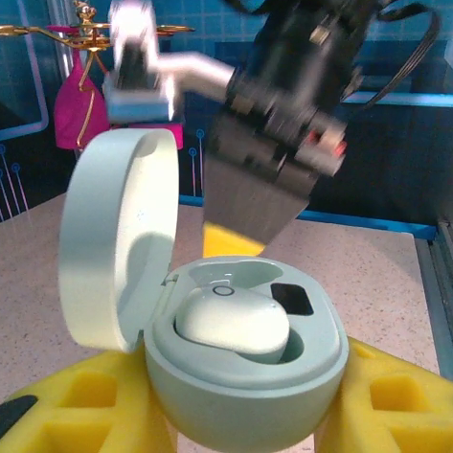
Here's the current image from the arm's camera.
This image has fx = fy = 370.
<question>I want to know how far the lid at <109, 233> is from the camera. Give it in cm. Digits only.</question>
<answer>5.1</answer>
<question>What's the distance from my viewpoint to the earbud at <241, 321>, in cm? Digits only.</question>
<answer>6.4</answer>
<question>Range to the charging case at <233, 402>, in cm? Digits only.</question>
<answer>5.6</answer>
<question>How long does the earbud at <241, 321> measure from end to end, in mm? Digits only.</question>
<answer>20</answer>
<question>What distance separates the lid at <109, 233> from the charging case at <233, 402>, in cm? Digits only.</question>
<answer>3.1</answer>
